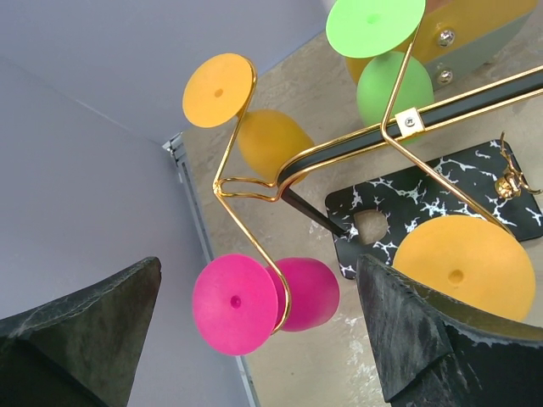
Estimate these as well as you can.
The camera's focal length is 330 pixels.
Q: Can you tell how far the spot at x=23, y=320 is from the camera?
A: ~7.7cm
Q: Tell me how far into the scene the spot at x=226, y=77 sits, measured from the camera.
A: ~30.2cm
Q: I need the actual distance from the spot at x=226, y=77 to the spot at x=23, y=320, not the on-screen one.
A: ~26.8cm
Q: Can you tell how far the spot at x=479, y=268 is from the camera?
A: ~19.3cm
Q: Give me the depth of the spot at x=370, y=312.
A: ~12.9cm
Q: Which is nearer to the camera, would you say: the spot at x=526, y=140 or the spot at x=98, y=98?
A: the spot at x=526, y=140
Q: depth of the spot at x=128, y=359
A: ~11.3cm
